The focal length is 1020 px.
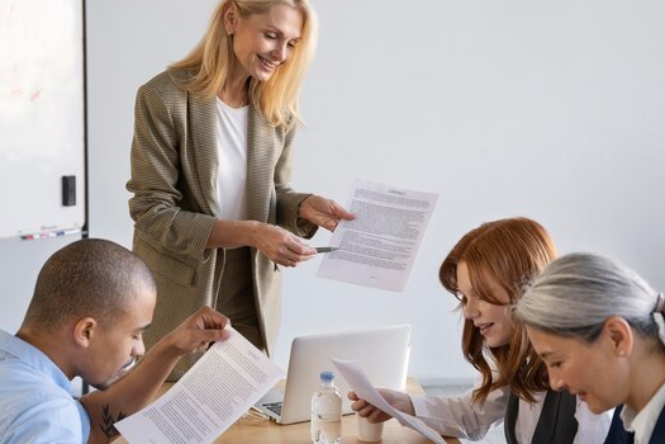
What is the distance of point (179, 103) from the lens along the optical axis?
2655mm

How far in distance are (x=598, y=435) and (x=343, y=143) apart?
2.70 meters

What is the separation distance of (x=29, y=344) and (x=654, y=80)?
3876 mm

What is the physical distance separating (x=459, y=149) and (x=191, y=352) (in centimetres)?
279

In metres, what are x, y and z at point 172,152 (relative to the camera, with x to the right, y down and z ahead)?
(-0.42, -0.18, 2.68)

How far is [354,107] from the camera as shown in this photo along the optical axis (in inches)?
183

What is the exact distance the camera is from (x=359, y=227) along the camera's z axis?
262 cm

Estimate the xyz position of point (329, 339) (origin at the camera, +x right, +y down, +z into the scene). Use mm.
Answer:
(-6, 267, 2336)

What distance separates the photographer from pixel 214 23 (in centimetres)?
264

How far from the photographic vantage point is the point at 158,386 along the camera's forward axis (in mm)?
2235

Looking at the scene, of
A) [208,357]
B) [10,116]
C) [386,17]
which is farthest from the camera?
[386,17]

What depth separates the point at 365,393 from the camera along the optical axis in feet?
7.30

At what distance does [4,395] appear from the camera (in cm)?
160

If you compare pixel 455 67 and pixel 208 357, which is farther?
pixel 455 67

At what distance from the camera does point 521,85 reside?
189 inches

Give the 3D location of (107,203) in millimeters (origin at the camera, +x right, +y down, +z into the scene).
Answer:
(-959, -78, 4338)

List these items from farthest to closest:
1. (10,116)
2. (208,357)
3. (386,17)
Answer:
(386,17) > (10,116) > (208,357)

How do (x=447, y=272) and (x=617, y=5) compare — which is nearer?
(x=447, y=272)

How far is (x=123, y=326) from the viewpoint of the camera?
185 centimetres

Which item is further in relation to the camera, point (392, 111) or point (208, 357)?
point (392, 111)

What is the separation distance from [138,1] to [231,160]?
1737mm

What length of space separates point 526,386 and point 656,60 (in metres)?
3.13

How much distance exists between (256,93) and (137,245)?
53 cm
